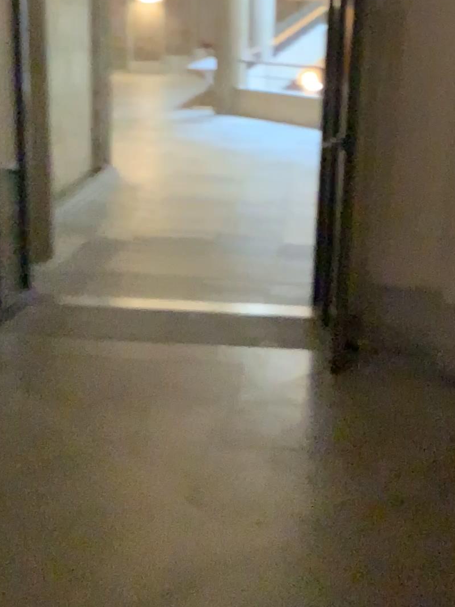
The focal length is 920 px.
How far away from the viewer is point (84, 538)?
282cm

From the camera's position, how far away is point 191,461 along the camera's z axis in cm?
329

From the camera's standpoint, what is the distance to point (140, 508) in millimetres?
2983

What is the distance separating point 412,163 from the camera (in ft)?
13.3

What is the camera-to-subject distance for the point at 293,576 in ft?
8.67

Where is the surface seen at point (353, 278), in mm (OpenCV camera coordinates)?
(607, -121, 4415)

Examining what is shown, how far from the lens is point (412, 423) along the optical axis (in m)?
3.61

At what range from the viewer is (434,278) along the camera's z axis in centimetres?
410

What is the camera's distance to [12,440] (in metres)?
3.44

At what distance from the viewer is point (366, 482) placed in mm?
3155

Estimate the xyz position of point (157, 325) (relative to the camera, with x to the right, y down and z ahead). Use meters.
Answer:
(-0.35, 0.11, 4.64)

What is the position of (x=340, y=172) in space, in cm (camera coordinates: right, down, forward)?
(52, -60, 415)
